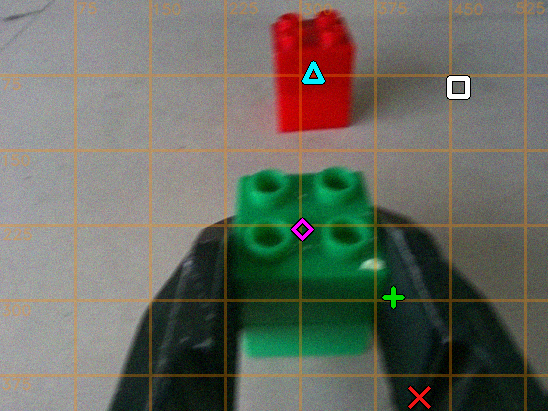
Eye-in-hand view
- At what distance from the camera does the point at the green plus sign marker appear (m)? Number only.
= 0.075
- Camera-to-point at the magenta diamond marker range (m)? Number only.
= 0.081
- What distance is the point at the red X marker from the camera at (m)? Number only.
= 0.069
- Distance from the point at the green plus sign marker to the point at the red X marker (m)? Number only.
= 0.018
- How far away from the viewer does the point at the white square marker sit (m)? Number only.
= 0.174
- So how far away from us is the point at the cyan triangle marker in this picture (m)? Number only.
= 0.145
